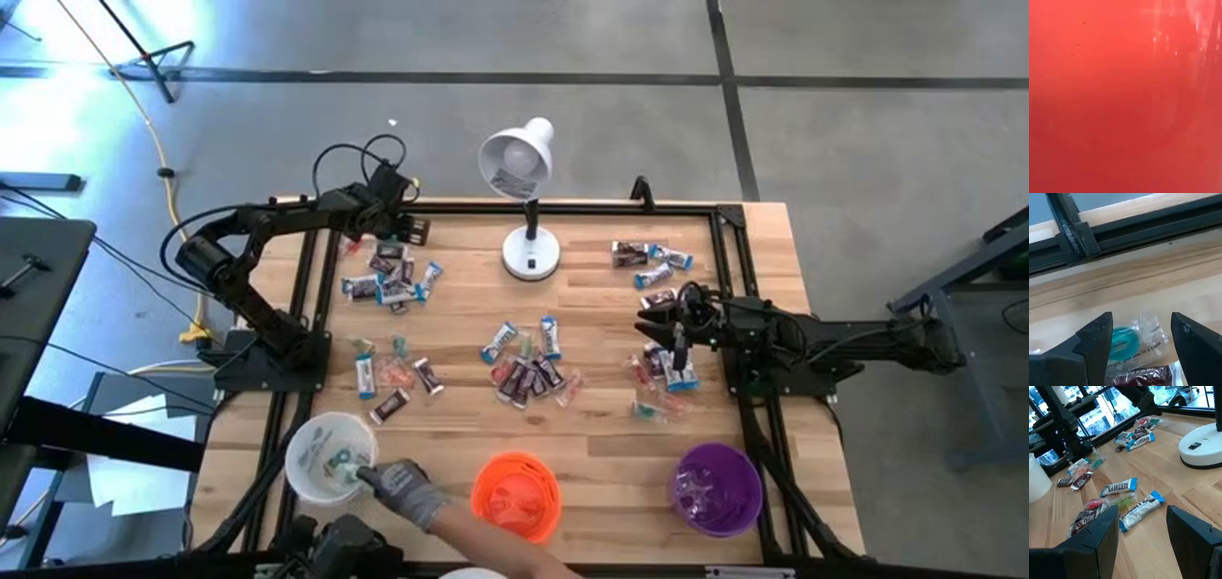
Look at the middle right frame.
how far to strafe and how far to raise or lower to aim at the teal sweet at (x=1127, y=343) Translate 11 millimetres left and 26 millimetres down.
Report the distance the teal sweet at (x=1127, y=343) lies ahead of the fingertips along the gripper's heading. 13 millimetres more.
